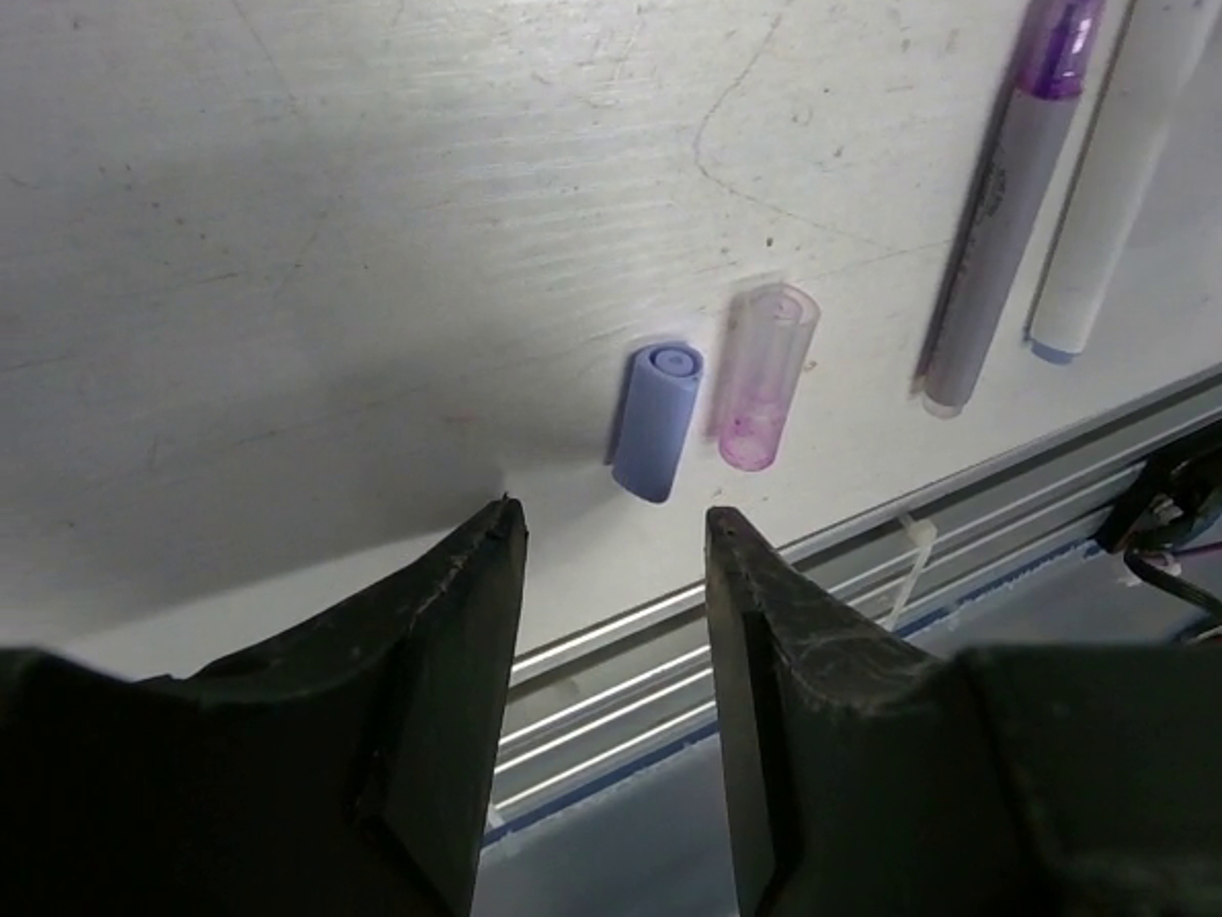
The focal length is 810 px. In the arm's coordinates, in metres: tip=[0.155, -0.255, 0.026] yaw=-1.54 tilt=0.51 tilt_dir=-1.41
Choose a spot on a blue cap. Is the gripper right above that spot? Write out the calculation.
Blue cap: at (663, 382)
Going straight down, the gripper lands at: (579, 473)
Error right in the image: about 0.014 m
Error up in the image: about 0.025 m
Image right, in the arm's axes = (cos(yaw), sin(yaw)) = (cos(-1.54), sin(-1.54)) = (0.031, -1.000)
Image up, in the arm's axes = (-sin(yaw), cos(yaw)) = (1.000, 0.031)
Move = error right * image right + error up * image up = 0.014 * (0.031, -1.000) + 0.025 * (1.000, 0.031) = (0.025, -0.013) m
Target = tip + move = (0.155, -0.255) + (0.025, -0.013) = (0.180, -0.268) m
Length of the move = sqrt(0.025^2 + (-0.013)^2) = 0.028 m
Lined up (within 0.02 m)? 0.028 >= 0.02, so no
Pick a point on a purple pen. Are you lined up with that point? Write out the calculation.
Purple pen: at (1050, 85)
Going straight down, the gripper lands at: (579, 473)
Error right in the image: about 0.086 m
Error up in the image: about 0.063 m
Image right, in the arm's axes = (cos(yaw), sin(yaw)) = (cos(-1.54), sin(-1.54)) = (0.031, -1.000)
Image up, in the arm's axes = (-sin(yaw), cos(yaw)) = (1.000, 0.031)
Move = error right * image right + error up * image up = 0.086 * (0.031, -1.000) + 0.063 * (1.000, 0.031) = (0.066, -0.084) m
Target = tip + move = (0.155, -0.255) + (0.066, -0.084) = (0.221, -0.339) m
Length of the move = sqrt(0.066^2 + (-0.084)^2) = 0.107 m
Lined up (within 0.02 m)? 0.107 >= 0.02, so no
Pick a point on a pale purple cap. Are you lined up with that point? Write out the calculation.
Pale purple cap: at (776, 316)
Going straight down, the gripper lands at: (579, 473)
Error right in the image: about 0.036 m
Error up in the image: about 0.031 m
Image right, in the arm's axes = (cos(yaw), sin(yaw)) = (cos(-1.54), sin(-1.54)) = (0.031, -1.000)
Image up, in the arm's axes = (-sin(yaw), cos(yaw)) = (1.000, 0.031)
Move = error right * image right + error up * image up = 0.036 * (0.031, -1.000) + 0.031 * (1.000, 0.031) = (0.032, -0.035) m
Target = tip + move = (0.155, -0.255) + (0.032, -0.035) = (0.187, -0.290) m
Length of the move = sqrt(0.032^2 + (-0.035)^2) = 0.047 m
Lined up (within 0.02 m)? 0.047 >= 0.02, so no
